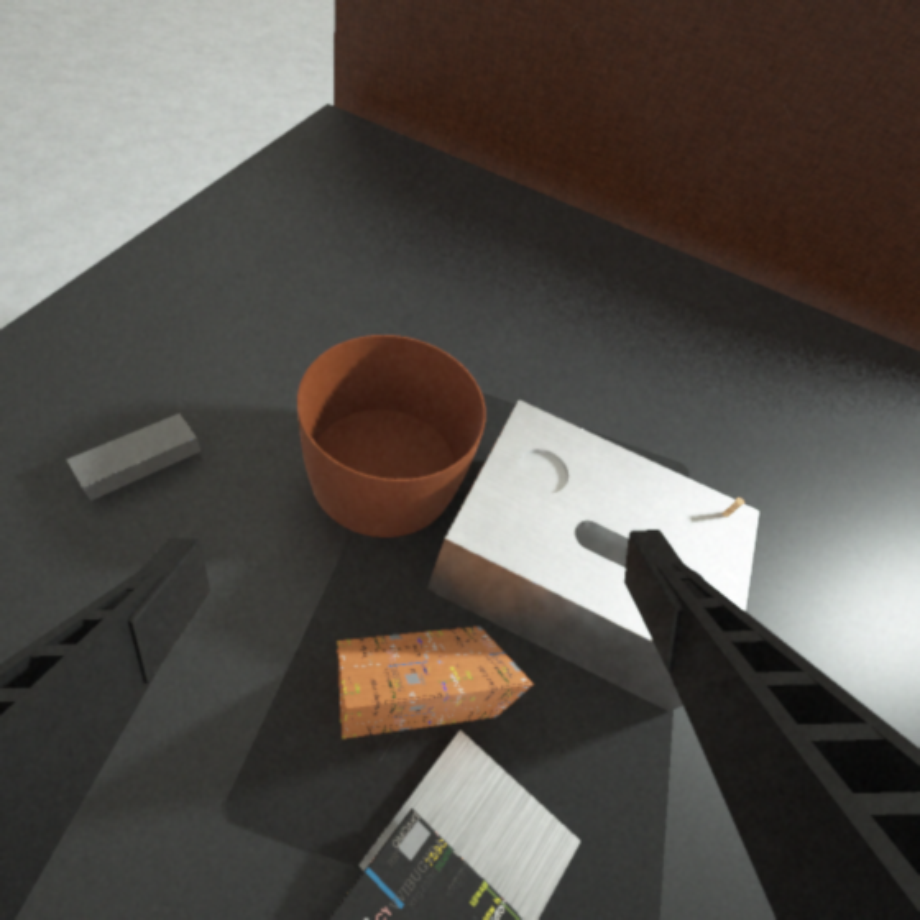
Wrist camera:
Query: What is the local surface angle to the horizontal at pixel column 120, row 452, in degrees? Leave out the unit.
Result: 0
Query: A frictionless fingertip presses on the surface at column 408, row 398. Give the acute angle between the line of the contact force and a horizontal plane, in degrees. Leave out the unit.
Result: 6
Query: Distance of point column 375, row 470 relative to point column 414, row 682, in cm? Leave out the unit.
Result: 17.8
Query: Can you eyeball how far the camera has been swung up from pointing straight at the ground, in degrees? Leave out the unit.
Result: 36
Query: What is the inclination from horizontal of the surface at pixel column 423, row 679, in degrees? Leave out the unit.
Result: 55
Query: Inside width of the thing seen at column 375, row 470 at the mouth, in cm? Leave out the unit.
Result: 12.0
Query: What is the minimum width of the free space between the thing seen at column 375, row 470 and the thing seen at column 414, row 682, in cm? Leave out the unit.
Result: 7.1
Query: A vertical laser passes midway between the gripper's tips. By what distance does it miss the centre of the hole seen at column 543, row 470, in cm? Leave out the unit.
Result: 17.8
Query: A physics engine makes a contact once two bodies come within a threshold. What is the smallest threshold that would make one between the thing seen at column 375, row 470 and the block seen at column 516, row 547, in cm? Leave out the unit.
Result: 1.0
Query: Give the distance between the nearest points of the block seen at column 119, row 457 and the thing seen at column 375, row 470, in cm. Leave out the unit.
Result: 7.8
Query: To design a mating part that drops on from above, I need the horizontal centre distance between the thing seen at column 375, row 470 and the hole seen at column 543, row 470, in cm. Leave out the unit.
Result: 10.8
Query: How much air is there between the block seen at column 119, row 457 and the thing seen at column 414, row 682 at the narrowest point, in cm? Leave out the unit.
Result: 17.8
